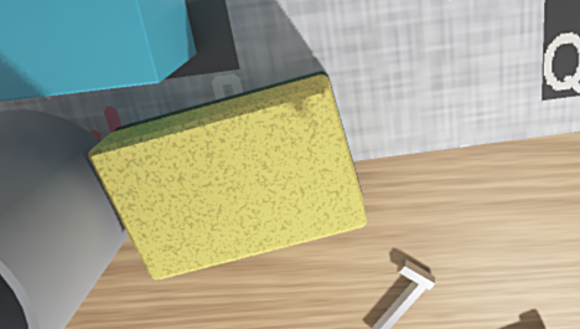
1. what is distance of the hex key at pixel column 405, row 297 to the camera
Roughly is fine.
Along the camera's viewing axis, the hex key at pixel column 405, row 297 is 233 mm out.
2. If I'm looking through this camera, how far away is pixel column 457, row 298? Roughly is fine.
Pixel column 457, row 298 sits 239 mm from the camera.
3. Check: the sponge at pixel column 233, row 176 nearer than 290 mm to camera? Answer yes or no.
yes
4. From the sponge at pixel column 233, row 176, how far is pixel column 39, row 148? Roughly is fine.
Between the sponge at pixel column 233, row 176 and pixel column 39, row 148, the distance is 68 mm.
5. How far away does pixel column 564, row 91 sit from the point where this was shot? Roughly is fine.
The estimated depth of pixel column 564, row 91 from the camera is 195 mm.
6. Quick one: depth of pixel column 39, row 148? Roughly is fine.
The camera sees pixel column 39, row 148 at a depth of 189 mm.
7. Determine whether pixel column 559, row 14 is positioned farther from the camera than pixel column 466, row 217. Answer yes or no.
no
